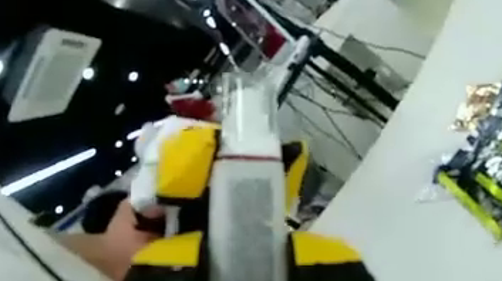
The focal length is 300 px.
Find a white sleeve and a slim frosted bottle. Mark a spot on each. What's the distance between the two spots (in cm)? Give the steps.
White sleeve: at (248, 263), depth ≈ 9.5 cm
Slim frosted bottle: at (245, 234), depth ≈ 9.9 cm
Difference in the image plane ≈ 1.0 cm
Depth difference = 9.9 - 9.5 = 0.4 cm
Distance = √(difference in the image plane² + depth difference²) = √(1.0² + 0.4²) = 1.1 cm
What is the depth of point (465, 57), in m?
0.329
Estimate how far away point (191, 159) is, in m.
0.110
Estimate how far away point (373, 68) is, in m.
1.970
